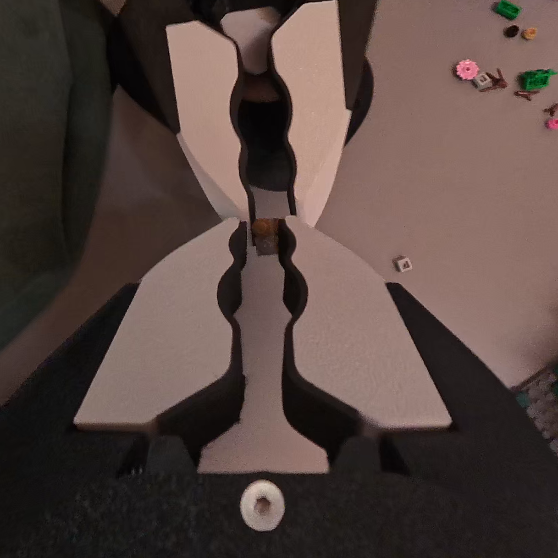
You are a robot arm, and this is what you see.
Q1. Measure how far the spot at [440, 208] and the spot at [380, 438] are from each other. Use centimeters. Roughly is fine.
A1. 23

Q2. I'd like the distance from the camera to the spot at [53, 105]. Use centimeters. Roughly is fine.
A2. 20

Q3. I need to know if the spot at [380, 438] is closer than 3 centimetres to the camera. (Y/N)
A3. N.

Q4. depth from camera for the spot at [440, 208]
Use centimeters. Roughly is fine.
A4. 26

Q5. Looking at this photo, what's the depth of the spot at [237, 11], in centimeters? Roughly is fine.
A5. 15

